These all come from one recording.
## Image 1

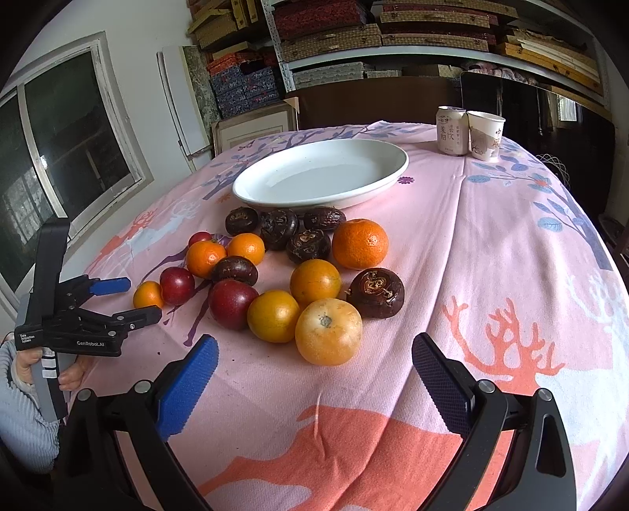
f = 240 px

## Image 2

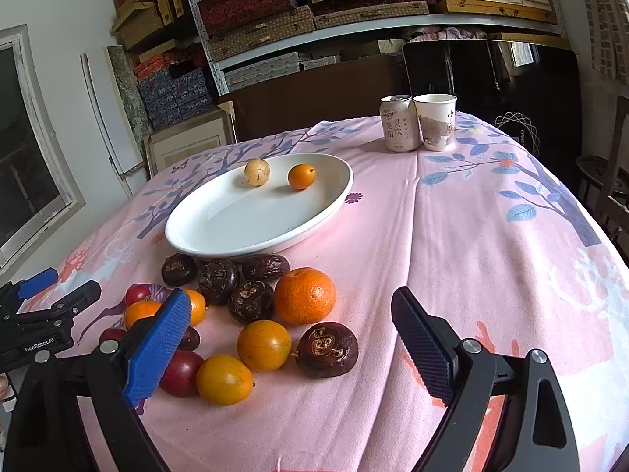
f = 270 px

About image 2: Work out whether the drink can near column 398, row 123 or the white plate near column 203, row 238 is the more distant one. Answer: The drink can.
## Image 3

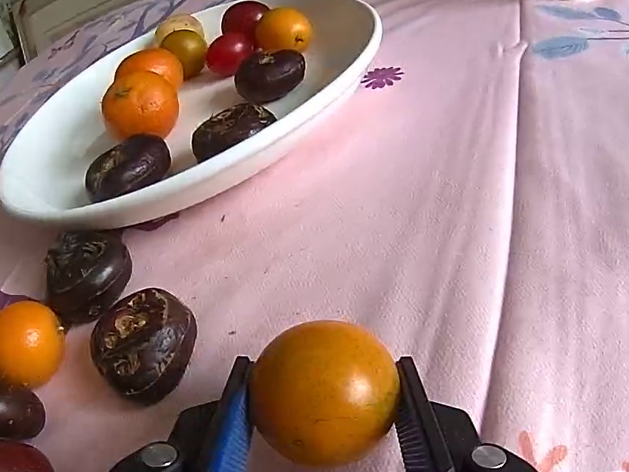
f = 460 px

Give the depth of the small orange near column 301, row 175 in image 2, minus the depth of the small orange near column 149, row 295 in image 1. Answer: 16.5 cm.
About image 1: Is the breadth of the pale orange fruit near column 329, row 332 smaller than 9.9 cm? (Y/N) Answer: Y.
